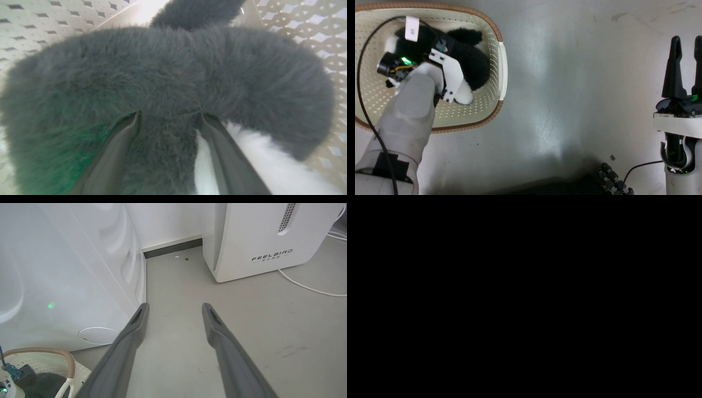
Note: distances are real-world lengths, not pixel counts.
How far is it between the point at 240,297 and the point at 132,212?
0.60m

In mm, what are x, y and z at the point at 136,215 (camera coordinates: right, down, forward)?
(-169, -395, 621)

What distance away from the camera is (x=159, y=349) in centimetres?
42.1

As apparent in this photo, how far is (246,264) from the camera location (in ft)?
1.52

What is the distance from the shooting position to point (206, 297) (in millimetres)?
514

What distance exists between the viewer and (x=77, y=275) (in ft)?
0.73

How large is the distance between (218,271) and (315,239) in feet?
1.08

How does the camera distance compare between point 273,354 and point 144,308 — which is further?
point 273,354

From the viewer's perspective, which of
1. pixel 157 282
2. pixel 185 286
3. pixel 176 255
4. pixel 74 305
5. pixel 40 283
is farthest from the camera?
pixel 176 255

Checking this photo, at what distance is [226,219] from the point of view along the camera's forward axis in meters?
0.35

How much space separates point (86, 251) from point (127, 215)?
0.46 m

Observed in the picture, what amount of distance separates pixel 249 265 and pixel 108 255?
0.45 meters

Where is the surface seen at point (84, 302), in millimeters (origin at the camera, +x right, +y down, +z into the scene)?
(-182, 7, 273)

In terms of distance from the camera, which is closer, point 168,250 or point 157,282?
point 157,282

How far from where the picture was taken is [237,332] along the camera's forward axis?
1.326 feet

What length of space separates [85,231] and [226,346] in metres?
0.28

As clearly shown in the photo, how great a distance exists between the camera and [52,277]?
219 mm

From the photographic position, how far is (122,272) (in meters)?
0.36

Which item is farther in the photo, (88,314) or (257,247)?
(257,247)

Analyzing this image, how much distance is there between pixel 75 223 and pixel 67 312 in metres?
0.19

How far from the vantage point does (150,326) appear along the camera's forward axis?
484 mm

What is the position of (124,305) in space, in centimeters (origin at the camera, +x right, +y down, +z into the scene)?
(-11.6, 1.7, 32.4)

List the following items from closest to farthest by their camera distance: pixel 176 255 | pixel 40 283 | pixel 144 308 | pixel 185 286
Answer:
pixel 144 308 < pixel 40 283 < pixel 185 286 < pixel 176 255
